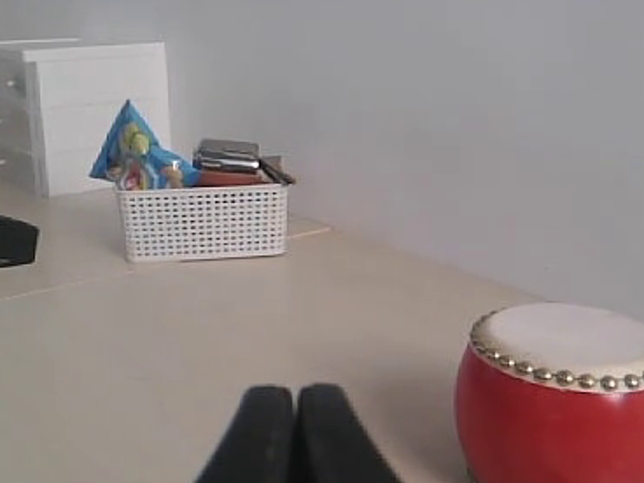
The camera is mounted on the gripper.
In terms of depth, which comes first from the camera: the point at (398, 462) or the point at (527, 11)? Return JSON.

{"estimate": "point at (398, 462)"}

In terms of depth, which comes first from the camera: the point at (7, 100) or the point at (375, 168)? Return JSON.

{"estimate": "point at (375, 168)"}

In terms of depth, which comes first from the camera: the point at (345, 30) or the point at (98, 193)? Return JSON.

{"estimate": "point at (345, 30)"}

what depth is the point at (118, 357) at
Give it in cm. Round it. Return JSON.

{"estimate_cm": 79}

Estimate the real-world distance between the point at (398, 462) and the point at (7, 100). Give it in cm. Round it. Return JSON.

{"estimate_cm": 118}

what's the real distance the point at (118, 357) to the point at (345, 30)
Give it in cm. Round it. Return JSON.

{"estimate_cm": 55}

